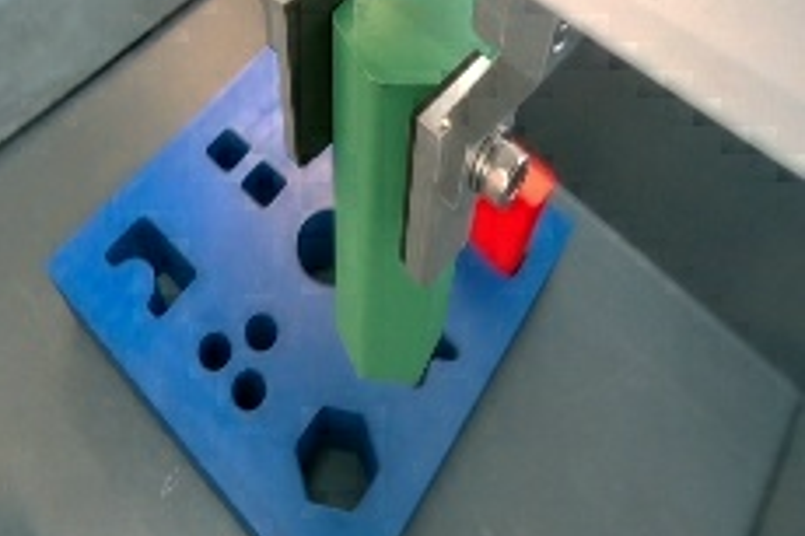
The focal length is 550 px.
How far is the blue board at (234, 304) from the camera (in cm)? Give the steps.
Actual size ≈ 23.3 cm
Edges: (90, 222), (455, 429)
Size in pixels = √((455 − 90)² + (429 − 222)²) = 420 px
Depth = focal length × actual size ÷ size in pixels = 550 × 23.3 ÷ 420 = 30.5 cm
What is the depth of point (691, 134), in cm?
34.2
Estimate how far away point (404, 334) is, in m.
0.176
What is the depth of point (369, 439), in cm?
28.8
